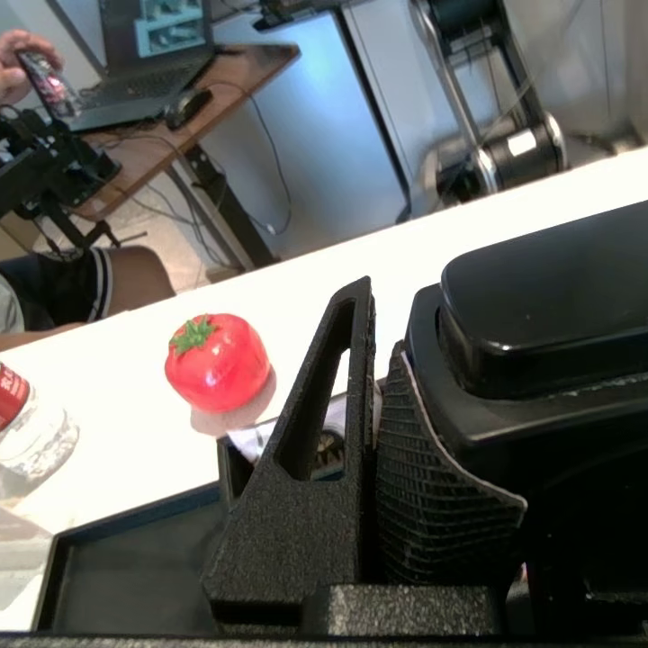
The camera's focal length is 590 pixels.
How much jaw opening does the red tomato require? [cm]
8.1 cm
